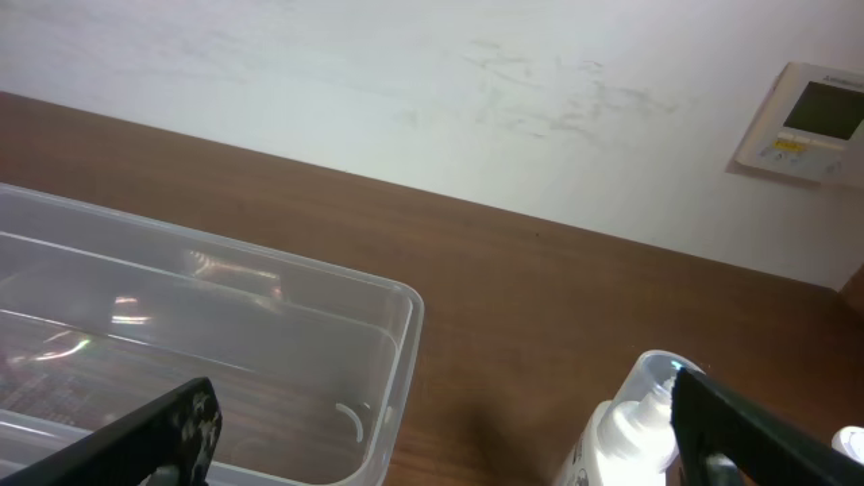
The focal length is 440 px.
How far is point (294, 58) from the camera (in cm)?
57.0
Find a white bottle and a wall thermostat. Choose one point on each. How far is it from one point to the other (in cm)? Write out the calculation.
White bottle: pixel (625, 451), depth ~ 17.5 cm
Wall thermostat: pixel (802, 142), depth ~ 54.1 cm
Gap across the image ~ 44.0 cm
Depth gap = 54.1 - 17.5 = 36.6 cm
Straight-line distance = sqrt(gap across the image**2 + depth gap**2) = sqrt(44.0**2 + 36.6**2) = 57.2 cm
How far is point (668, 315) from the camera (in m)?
0.48
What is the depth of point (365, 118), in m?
0.60
